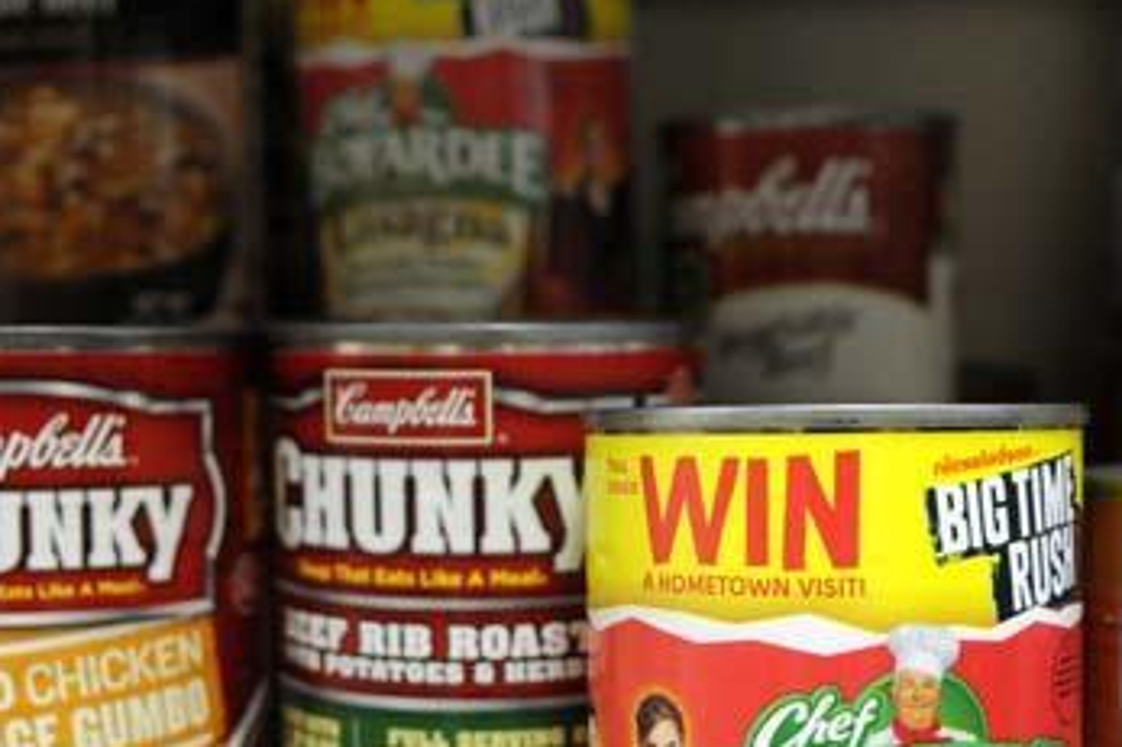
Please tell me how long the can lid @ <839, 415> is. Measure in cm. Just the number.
7.3
